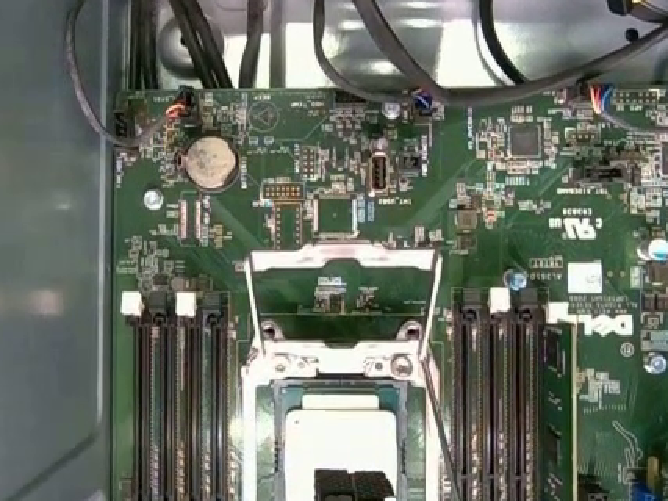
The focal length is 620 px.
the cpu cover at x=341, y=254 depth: 9.5 inches
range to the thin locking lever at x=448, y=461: 9.5 inches
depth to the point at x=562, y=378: 8.7 inches
